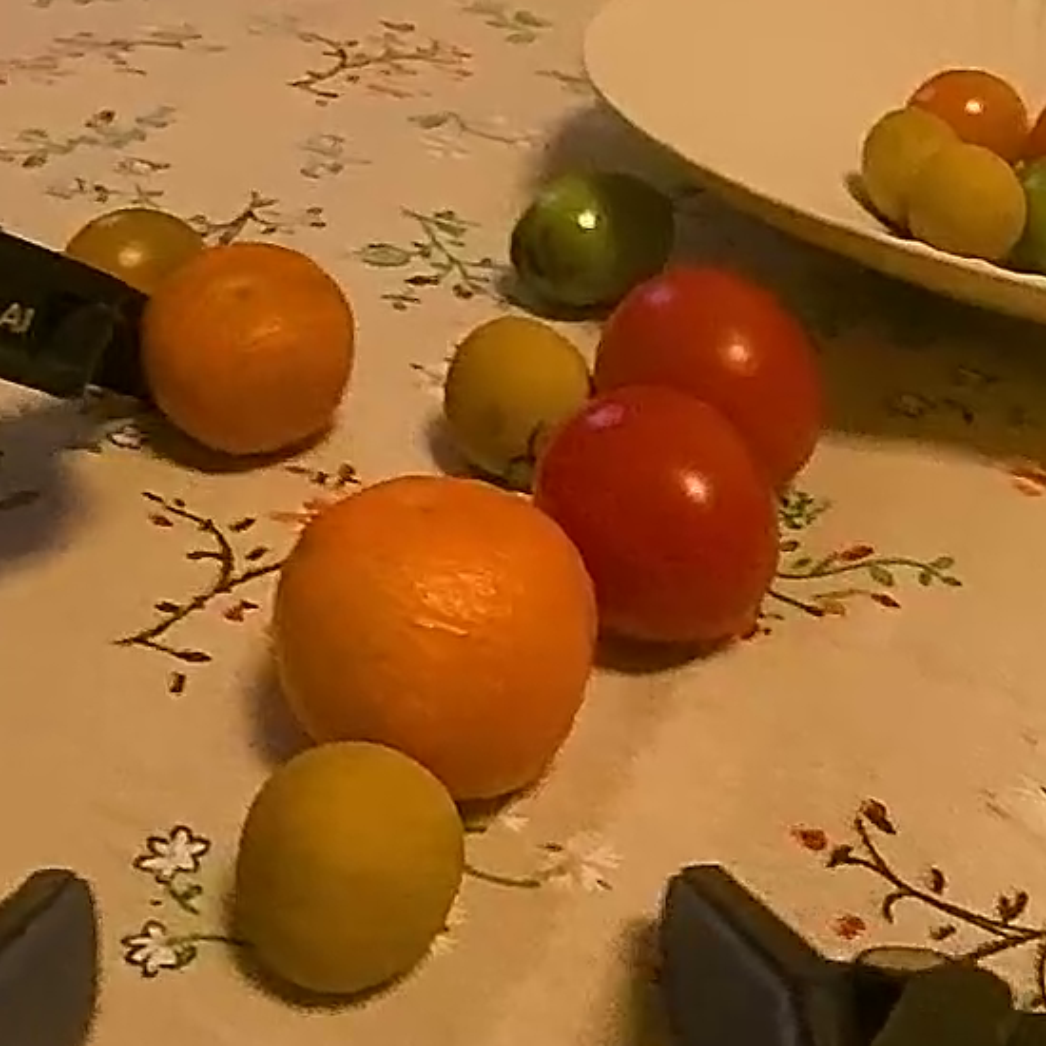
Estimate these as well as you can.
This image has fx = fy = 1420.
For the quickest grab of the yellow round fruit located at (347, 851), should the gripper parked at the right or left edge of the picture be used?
left
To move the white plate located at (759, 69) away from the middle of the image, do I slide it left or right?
right
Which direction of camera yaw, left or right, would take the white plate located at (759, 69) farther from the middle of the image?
left
